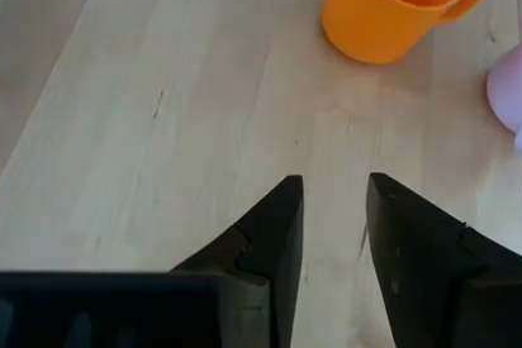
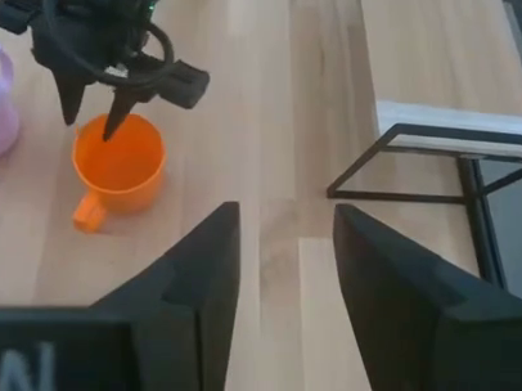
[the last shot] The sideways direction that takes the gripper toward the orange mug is left.
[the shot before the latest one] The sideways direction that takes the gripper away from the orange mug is left.
